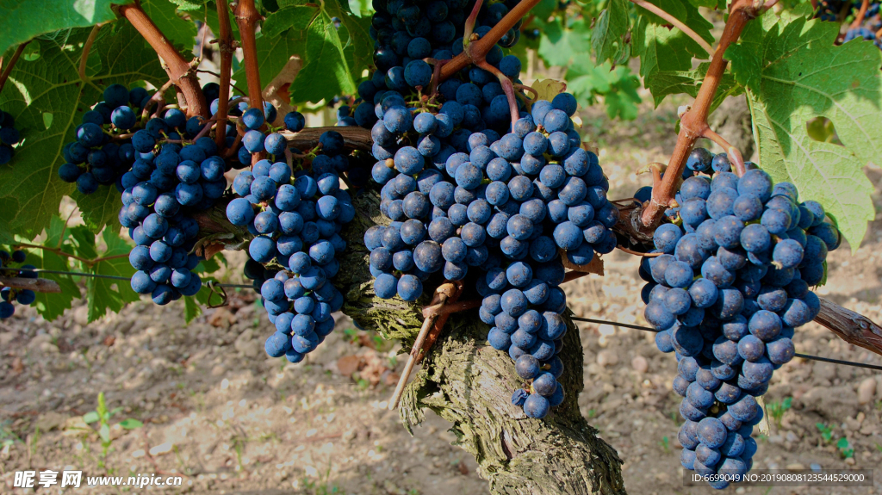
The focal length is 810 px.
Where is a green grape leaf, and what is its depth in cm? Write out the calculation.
Pixel: (807, 94)
Endpoints: (770, 11), (861, 238)
Size in pixels = √((861 - 770)² + (238 - 11)²) = 245 px
Actual size ≈ 14.2 cm
Depth = focal length × actual size / size in pixels = 810 × 14.2 / 245 = 46.9 cm
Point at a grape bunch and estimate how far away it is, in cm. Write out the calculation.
Pixel: (732, 302)
Endpoints: (711, 485), (750, 170)
Size in pixels = √((750 - 711)² + (485 - 170)²) = 317 px
Actual size ≈ 17.5 cm
Depth = focal length × actual size / size in pixels = 810 × 17.5 / 317 = 44.7 cm
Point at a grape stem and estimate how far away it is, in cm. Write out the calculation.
Pixel: (420, 337)
Endpoints: (389, 410), (456, 281)
Size in pixels = √((456 - 389)² + (410 - 281)²) = 145 px
Actual size ≈ 9.4 cm
Depth = focal length × actual size / size in pixels = 810 × 9.4 / 145 = 52.5 cm
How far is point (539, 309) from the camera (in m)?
0.495
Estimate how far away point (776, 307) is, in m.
0.438
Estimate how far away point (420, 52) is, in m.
0.504
